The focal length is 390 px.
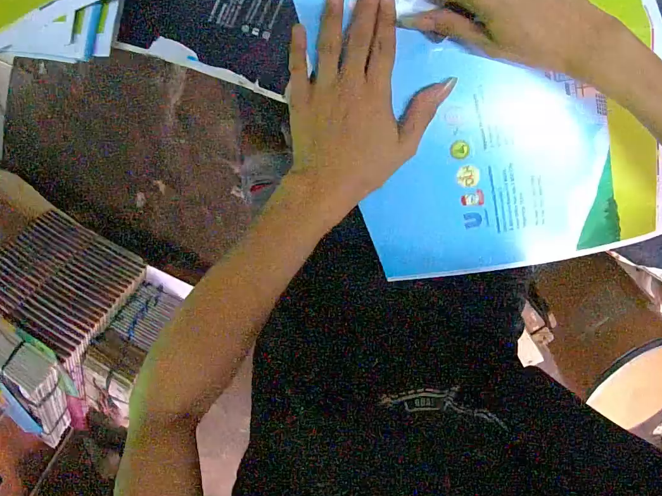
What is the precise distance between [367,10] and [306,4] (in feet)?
0.166

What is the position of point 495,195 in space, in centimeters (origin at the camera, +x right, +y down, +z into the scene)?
(14.5, -4.7, 32.1)

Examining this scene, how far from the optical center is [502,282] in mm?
402

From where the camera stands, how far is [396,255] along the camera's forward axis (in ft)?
1.248

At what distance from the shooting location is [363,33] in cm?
26.1

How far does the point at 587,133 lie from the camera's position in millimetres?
277

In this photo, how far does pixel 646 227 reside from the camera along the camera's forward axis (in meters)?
0.308

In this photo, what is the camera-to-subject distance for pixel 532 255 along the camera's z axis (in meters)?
0.349

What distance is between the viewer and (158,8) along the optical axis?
0.278 metres

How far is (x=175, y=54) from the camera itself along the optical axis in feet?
0.972

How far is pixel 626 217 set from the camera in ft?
1.005

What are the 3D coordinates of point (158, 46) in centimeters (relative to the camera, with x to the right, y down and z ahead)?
(-16.3, -17.9, 29.4)

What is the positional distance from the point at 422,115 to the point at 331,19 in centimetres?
10.5

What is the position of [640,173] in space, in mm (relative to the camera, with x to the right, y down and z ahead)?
(295, -72, 281)

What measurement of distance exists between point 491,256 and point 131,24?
419 millimetres

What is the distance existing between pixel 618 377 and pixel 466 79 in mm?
889
